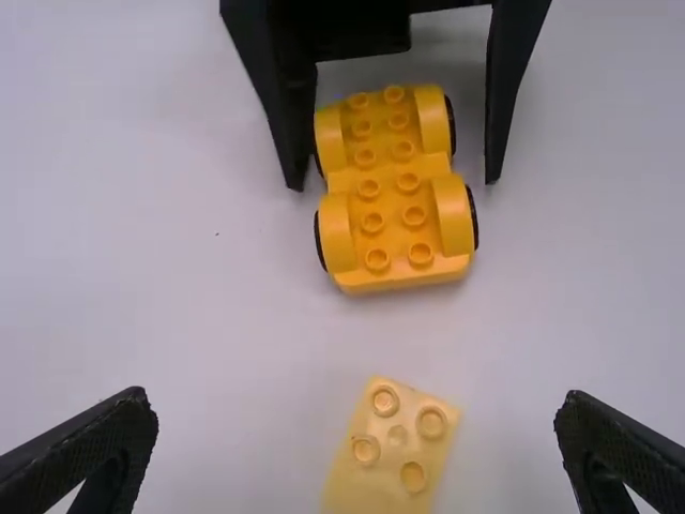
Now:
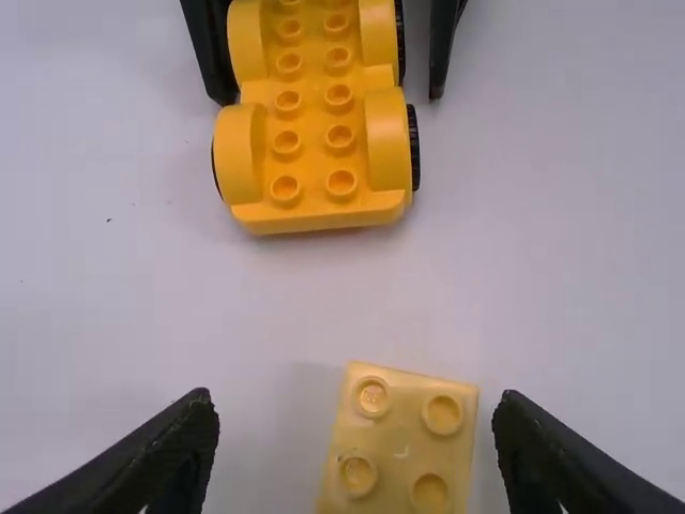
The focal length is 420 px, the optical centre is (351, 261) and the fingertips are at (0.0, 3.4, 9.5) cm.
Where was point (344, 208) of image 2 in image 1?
[423, 272]
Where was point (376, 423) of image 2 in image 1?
[382, 419]
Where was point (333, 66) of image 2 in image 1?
[400, 157]
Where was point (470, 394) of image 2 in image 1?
[455, 411]
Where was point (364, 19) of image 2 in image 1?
[423, 118]
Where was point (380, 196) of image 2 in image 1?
[450, 261]
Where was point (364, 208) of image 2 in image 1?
[438, 271]
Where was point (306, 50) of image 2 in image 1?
[377, 145]
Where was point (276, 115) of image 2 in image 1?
[361, 199]
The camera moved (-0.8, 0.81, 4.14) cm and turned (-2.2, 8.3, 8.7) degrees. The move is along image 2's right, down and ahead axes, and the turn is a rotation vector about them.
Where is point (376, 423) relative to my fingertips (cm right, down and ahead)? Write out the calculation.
In image 1: (382, 419)
Lens distortion: small
Without the rotation = (382, 419) rotated by (2.2, -8.3, -8.7) degrees = (343, 398)
Parallax in x = 343 - 376 = -33 px
Pixels from centre = 343 - 351 = -8 px
Depth = (focal length * move right - pixels from centre * move ahead) / parallax = (420 * (-0.8) - (-8) * 4.14) / (-33) = (-336 - (-33.12)) / (-33) = -302.88 / (-33) = 9.2 cm
Right of the camera = (x - centre x) * depth / focal length = (376 - 351) * 9.2 / 420 = 0.5 cm
Down from the camera = (y - centre y) * depth / focal length = (423 - 261) * 9.2 / 420 = 3.5 cm
From the fingertips = (right, down, depth) - fingertips = (0.5, 3.5, 9.2) - (0.0, 3.4, 9.5) = (0.5, 0.1, -0.3) cm
Between the fingers? yes
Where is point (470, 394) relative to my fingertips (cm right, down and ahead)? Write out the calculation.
In image 1: (455, 411)
Lens distortion: small
Without the rotation = (455, 411) rotated by (2.2, -8.3, -8.7) degrees = (411, 377)
Parallax in x = 411 - 470 = -59 px
Pixels from centre = 411 - 351 = 60 px
Depth = (focal length * move right - pixels from centre * move ahead) / parallax = (420 * (-0.8) - 60 * 4.14) / (-59) = (-336 - 248.4) / (-59) = -584.4 / (-59) = 9.9 cm
Right of the camera = (x - centre x) * depth / focal length = (470 - 351) * 9.9 / 420 = 2.8 cm
Down from the camera = (y - centre y) * depth / focal length = (394 - 261) * 9.9 / 420 = 3.1 cm
From the fingertips = (right, down, depth) - fingertips = (2.8, 3.1, 9.9) - (0.0, 3.4, 9.5) = (2.8, -0.3, 0.4) cm
Between the fingers? maybe
